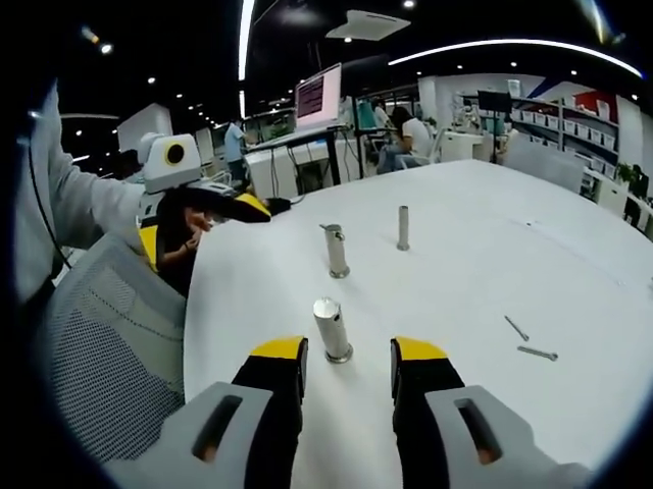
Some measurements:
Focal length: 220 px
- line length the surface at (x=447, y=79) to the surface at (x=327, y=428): 647.3 centimeters
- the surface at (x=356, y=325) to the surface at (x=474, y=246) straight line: 21.8 centimeters
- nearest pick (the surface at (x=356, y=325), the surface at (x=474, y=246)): The surface at (x=356, y=325)
